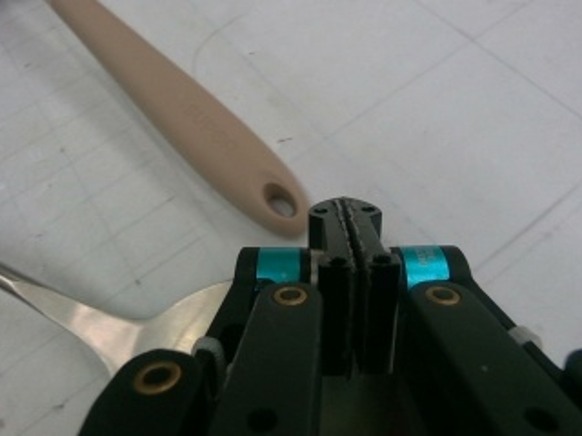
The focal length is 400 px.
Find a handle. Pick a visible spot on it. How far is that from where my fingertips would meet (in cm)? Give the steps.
Where the fingertips would meet: pixel (331, 240), depth: about 11.2 cm
Handle: pixel (210, 137), depth: about 12.6 cm
Ahead = object depth - fingertip depth = 12.6 - 11.2 = 1.4 cm
Right of the fingertips: about -3.7 cm
Down from the fingertips: about -3.2 cm
Distance = sqrt(ahead^2 + right^2 + down^2) = sqrt(1.4^2 + (-3.7)^2 + (-3.2)^2) = 5.1 cm
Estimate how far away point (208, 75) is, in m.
0.163
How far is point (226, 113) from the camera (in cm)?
13.0
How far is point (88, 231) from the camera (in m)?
0.137
